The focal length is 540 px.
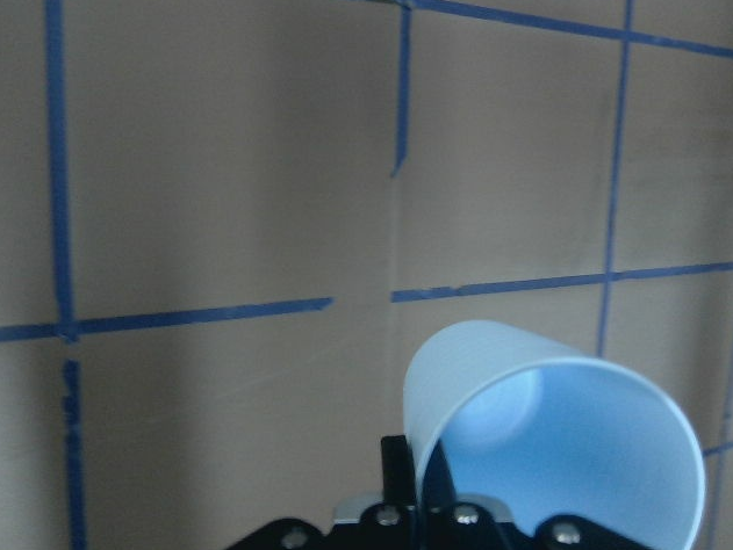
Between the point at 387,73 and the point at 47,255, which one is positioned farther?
the point at 387,73

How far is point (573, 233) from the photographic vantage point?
533mm

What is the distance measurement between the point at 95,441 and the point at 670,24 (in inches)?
25.60

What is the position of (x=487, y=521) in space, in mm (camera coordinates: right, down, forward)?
(25, 51, 111)

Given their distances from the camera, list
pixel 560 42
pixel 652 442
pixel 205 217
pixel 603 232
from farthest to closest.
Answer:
pixel 603 232
pixel 560 42
pixel 205 217
pixel 652 442

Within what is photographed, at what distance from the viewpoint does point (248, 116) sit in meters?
0.39

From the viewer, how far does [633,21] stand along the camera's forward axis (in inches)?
20.88

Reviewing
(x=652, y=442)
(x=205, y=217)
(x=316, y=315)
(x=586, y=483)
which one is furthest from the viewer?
(x=316, y=315)

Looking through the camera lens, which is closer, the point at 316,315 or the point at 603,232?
the point at 316,315

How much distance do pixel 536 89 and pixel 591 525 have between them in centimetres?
45.6

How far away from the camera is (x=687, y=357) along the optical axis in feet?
2.08

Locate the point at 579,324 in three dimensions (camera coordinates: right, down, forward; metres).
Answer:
(0.218, 0.051, 0.552)

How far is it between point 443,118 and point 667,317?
0.36m

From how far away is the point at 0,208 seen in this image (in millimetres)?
332

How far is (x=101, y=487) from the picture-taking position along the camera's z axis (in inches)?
14.77

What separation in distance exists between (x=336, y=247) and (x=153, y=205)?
0.14m

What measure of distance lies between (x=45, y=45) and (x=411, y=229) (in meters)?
0.28

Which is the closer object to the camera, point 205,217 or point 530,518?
point 530,518

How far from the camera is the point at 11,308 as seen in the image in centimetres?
34.0

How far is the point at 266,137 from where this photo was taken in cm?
39.5

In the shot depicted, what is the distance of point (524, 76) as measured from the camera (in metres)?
0.48

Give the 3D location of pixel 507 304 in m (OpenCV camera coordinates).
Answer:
(0.133, 0.028, 0.509)

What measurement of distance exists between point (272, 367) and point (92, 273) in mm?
144
